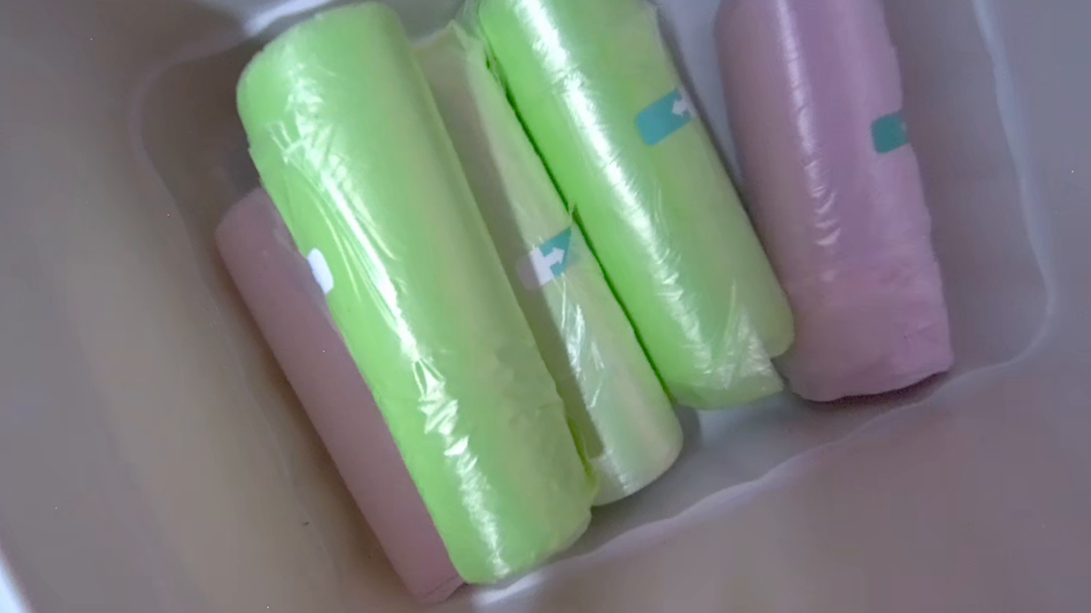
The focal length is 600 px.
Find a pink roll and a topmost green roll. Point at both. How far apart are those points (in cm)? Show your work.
Pink roll: at (318, 364), depth ≈ 18.3 cm
Topmost green roll: at (416, 308), depth ≈ 14.7 cm
Offset in the image plane ≈ 3.5 cm
Depth offset = 18.3 - 14.7 = 3.6 cm
Total distance = √(offset in the image plane² + depth offset²) = √(3.5² + 3.6²) = 5.0 cm
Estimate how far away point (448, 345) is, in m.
0.148
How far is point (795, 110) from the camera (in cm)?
18.9
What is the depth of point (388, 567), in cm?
20.5
